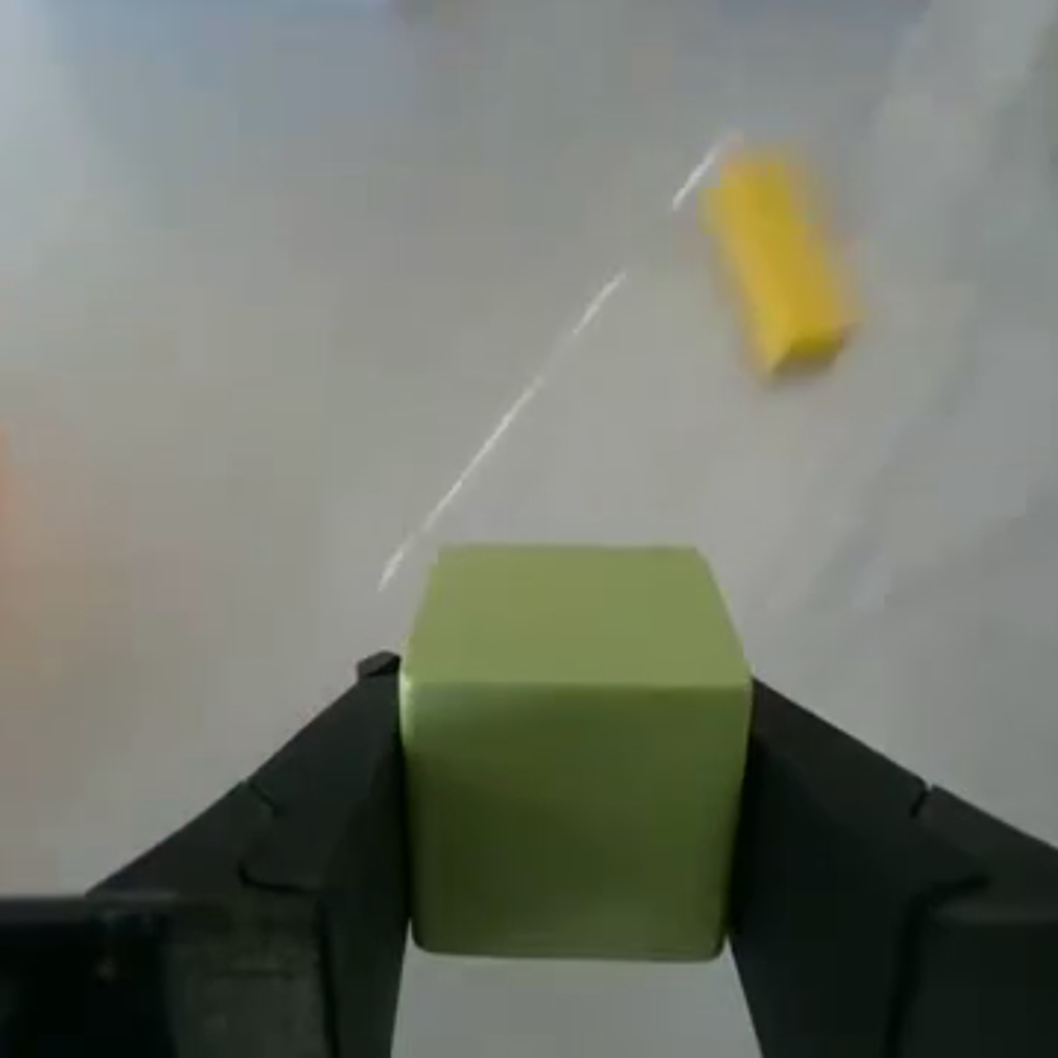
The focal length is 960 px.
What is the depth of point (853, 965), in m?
0.07
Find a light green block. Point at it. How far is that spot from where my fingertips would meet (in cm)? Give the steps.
Where the fingertips would meet: pixel (558, 704), depth ≈ 11.0 cm
Light green block: pixel (571, 747), depth ≈ 8.3 cm
Forward = object depth - fingertip depth = 8.3 - 11.0 = -2.7 cm
Right of the fingertips ≈ -0.1 cm
Down from the fingertips ≈ -0.1 cm
Distance = √(forward² + right² + down²) = √((-2.7)² + (-0.1)² + (-0.1)²) = 2.7 cm
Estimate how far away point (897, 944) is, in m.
0.06
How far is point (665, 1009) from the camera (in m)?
0.26
